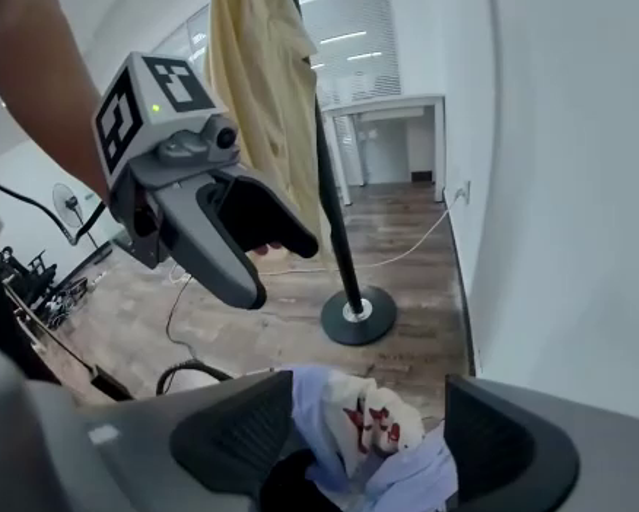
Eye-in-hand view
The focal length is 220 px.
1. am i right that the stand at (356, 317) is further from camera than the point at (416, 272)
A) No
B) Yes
A) No
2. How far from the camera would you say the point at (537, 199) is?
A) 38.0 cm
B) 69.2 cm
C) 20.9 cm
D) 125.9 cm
C) 20.9 cm
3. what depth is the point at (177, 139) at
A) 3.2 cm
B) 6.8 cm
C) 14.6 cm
C) 14.6 cm
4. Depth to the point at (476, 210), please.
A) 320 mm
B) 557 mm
B) 557 mm
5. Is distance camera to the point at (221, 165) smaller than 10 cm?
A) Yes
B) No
B) No
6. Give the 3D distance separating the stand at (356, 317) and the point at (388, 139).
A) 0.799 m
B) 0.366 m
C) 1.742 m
C) 1.742 m
